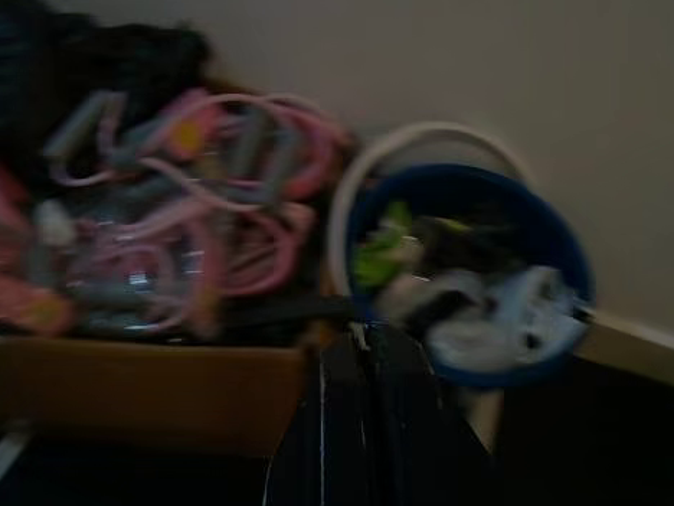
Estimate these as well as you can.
farther object (point (128, 111) | point (252, 82)): Point (252, 82)
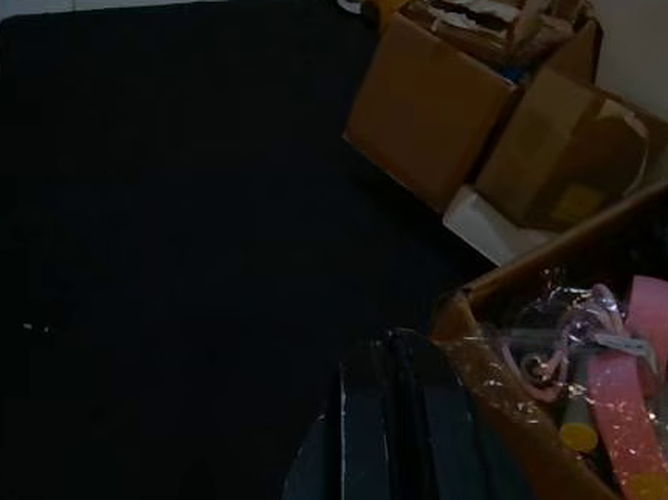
farther object (point (358, 106) | point (609, 418)): Point (358, 106)
